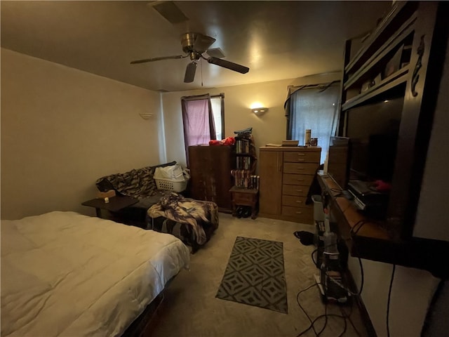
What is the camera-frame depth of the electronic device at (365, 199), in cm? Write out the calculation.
Edges: (349, 192), (388, 192)
Real size across the line of sight ~ 18.9 cm
Apparent size = 388 - 349 = 39 px
Focal length ~ 190 px
Depth = focal length * real size / apparent size = 190 * 18.9 / 39 = 92.1 cm
